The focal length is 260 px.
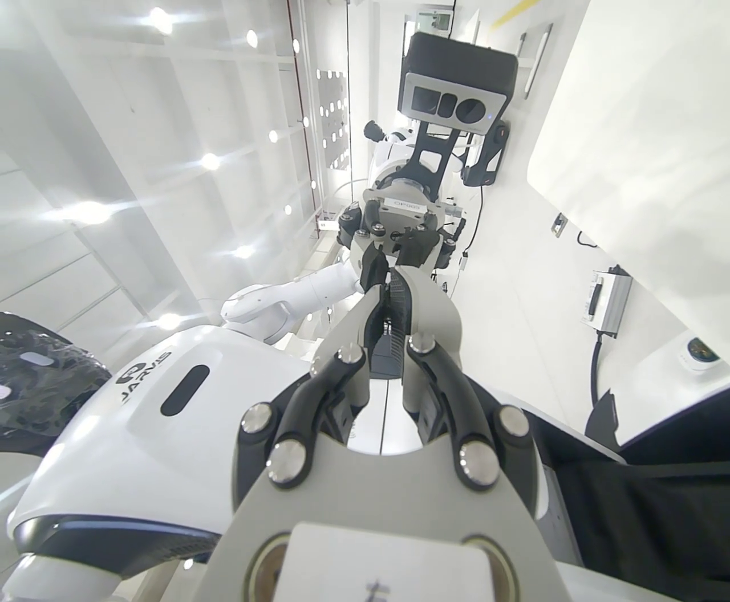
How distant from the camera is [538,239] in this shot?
1.74 metres

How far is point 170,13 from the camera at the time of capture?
376.5 centimetres

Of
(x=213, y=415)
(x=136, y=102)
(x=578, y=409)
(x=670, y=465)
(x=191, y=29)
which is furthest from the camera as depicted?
(x=191, y=29)

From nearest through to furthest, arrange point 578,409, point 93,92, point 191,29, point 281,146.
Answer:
point 578,409, point 93,92, point 191,29, point 281,146

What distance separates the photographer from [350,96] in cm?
626.3

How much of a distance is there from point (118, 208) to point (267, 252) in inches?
98.82

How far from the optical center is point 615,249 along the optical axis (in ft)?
1.00

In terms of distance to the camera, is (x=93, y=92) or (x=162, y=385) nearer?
(x=162, y=385)

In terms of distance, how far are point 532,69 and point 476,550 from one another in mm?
3116

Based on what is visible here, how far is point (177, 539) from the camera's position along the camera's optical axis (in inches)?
11.17

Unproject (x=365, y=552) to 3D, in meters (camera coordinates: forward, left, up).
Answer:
(0.047, 0.004, -0.050)

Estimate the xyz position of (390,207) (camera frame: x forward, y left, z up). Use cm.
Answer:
(19.6, -0.3, 5.7)

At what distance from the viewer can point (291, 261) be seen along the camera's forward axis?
21.483 ft

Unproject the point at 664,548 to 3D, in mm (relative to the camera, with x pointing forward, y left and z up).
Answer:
(397, -442, -425)

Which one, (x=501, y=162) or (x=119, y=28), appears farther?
(x=119, y=28)

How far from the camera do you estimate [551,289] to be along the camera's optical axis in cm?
152.1

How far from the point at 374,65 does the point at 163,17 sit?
12.526 ft

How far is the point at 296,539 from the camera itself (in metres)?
0.05

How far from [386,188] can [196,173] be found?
5571 mm

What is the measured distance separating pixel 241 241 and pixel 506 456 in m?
6.14

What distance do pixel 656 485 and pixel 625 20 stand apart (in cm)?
73.6

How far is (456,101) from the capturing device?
0.16 metres

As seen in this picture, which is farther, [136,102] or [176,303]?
[176,303]
